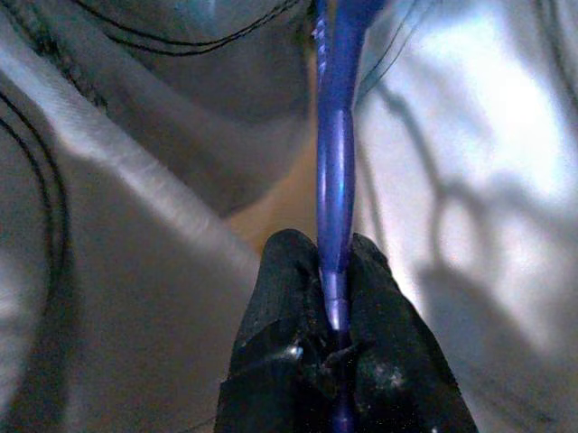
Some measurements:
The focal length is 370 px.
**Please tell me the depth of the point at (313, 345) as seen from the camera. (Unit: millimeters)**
63mm

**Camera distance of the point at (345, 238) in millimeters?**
76mm

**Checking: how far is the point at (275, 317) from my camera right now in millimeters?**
64mm

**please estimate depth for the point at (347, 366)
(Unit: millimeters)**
66mm

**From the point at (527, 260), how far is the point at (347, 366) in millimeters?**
141mm

